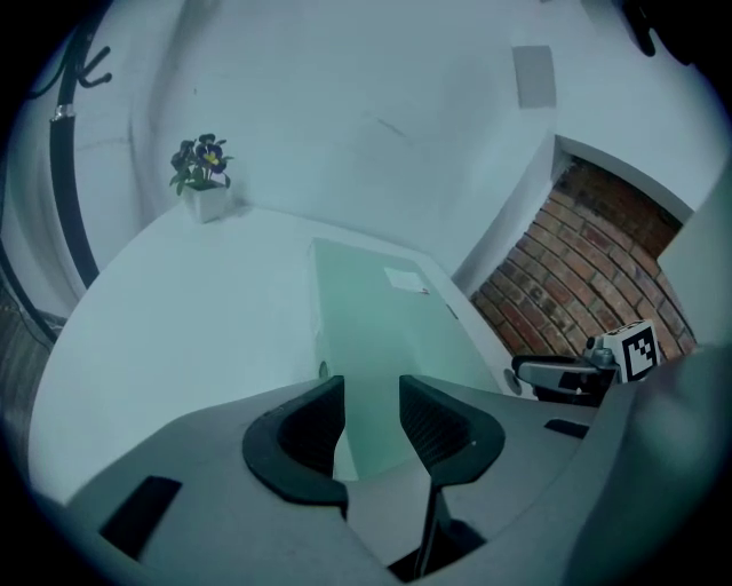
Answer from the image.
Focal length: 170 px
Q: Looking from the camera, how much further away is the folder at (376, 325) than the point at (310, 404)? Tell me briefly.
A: About 0.131 meters.
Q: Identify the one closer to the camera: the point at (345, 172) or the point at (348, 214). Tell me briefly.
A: The point at (345, 172) is the nearer one.
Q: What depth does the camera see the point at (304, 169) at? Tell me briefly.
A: Somewhere near 0.342 meters.
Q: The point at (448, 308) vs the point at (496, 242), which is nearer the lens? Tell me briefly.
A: The point at (448, 308) is in front.
